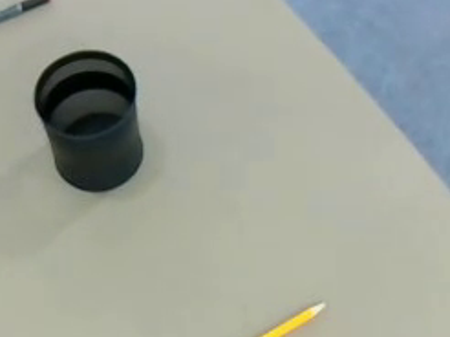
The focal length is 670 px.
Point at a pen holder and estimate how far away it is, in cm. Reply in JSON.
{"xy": [85, 96], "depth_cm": 56.5}
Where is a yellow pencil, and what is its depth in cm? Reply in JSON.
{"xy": [300, 319], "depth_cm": 52.9}
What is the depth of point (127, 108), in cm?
51.2
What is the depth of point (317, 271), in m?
0.550
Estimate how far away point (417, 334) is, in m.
0.523
